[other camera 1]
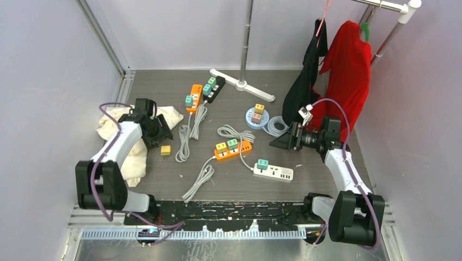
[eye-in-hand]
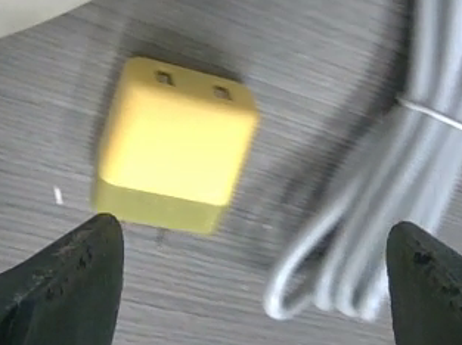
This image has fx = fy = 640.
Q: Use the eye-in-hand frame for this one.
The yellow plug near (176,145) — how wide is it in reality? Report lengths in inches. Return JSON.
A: {"result_in": 1.7}
